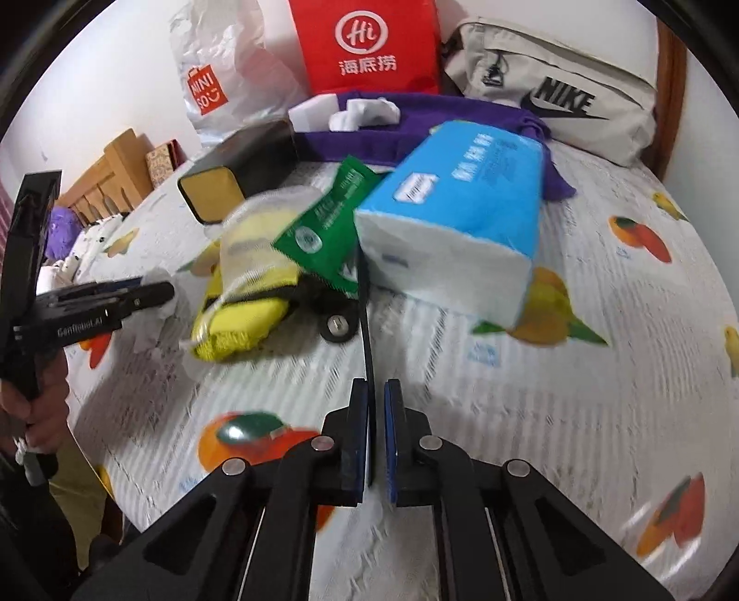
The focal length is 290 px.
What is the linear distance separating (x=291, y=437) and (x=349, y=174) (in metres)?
0.179

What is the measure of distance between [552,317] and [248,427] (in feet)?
0.587

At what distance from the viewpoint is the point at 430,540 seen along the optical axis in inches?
3.54

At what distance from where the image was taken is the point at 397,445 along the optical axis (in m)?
0.078

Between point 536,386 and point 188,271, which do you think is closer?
point 536,386

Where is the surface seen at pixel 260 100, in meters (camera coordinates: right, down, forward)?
(-0.199, -0.370, 0.361)

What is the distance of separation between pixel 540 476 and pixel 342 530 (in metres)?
0.086

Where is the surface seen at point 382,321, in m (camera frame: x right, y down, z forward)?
(0.004, 0.004, 0.157)

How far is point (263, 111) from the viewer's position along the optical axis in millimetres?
380

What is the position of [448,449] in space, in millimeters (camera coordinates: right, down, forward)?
(21, 39, 73)

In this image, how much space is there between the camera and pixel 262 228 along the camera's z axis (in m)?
0.179

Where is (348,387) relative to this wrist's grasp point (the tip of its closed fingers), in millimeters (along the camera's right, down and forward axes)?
(-14, -1, 7)

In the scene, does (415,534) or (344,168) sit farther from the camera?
(344,168)

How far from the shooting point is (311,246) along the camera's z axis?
0.505 feet

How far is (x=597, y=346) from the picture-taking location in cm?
12.9

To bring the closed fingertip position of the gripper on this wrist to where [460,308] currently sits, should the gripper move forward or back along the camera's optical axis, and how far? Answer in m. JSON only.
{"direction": "forward", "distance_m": 0.021}

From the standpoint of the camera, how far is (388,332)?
15.2cm

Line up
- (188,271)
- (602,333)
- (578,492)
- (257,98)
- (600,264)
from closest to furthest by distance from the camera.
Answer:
(578,492), (602,333), (600,264), (188,271), (257,98)

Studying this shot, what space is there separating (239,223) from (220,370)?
0.360ft

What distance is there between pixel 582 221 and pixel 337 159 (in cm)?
25.5

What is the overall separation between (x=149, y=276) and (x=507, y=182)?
272 millimetres

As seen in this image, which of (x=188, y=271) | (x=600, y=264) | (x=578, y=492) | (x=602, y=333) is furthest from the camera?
(x=188, y=271)

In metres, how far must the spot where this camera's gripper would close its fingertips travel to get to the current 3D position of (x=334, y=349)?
0.035

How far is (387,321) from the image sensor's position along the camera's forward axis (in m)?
0.156

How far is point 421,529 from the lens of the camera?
3.70 inches

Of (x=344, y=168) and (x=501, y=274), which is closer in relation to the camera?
(x=501, y=274)

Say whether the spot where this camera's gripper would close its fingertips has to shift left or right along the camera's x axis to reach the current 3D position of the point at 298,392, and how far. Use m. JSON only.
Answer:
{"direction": "left", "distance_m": 0.040}
